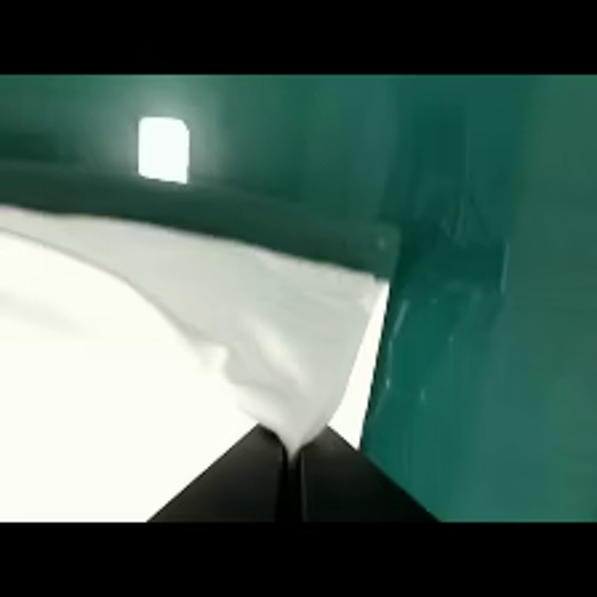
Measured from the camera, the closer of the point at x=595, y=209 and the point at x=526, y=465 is the point at x=595, y=209.
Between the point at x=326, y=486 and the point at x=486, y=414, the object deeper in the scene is the point at x=486, y=414.
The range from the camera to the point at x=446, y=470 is 29.3 cm.
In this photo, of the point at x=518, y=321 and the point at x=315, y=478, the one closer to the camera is the point at x=315, y=478.
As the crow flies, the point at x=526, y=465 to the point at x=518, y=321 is 7.0 cm.
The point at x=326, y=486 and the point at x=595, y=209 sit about 19.2 cm from each other.
